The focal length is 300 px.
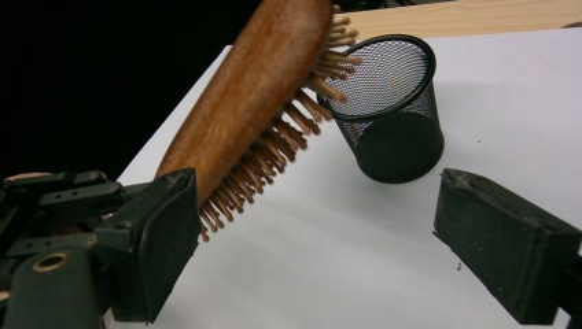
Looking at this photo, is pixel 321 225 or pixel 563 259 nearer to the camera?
pixel 563 259

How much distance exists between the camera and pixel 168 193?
0.074m

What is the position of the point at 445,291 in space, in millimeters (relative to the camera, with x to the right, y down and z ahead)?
(111, 91, 212)

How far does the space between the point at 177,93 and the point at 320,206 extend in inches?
50.12

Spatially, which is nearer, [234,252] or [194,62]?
[234,252]

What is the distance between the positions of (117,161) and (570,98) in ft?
4.500

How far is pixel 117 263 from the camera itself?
6.1cm

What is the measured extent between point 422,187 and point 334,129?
0.125m

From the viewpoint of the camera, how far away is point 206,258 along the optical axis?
13.11 inches

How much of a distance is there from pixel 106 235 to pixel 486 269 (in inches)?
3.51

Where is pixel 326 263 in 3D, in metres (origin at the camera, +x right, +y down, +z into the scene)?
(0.032, 0.089, 0.265)

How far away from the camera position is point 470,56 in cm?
31.4

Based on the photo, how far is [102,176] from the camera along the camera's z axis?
20.3 cm

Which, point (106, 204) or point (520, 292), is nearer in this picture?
point (520, 292)

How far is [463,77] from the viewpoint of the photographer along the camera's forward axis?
0.304 metres

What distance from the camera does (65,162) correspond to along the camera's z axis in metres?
1.083

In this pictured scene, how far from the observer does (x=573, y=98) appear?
0.243 metres
